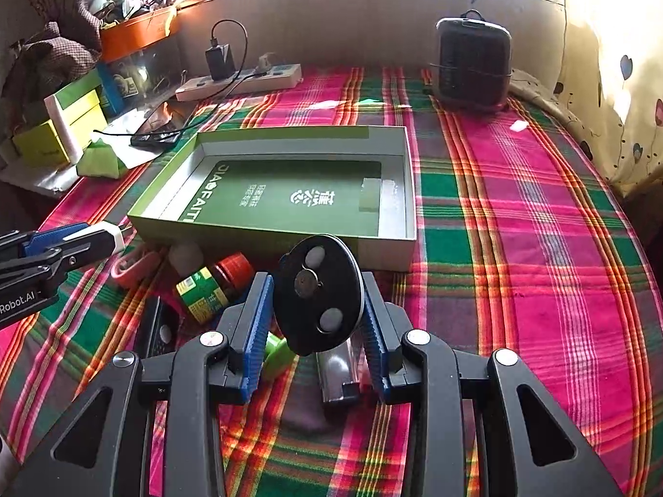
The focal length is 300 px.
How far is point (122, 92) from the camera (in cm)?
60.0
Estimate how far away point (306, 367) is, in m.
0.161
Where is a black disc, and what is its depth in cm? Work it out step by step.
Location: (318, 294)
Endpoints: (312, 235), (322, 351)
Apparent size = sqrt((322 - 312)**2 + (351 - 235)**2) = 116 px
Actual size ~ 4.3 cm
Depth = focal length * actual size / apparent size = 300 * 4.3 / 116 = 11.1 cm
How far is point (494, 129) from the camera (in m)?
0.332
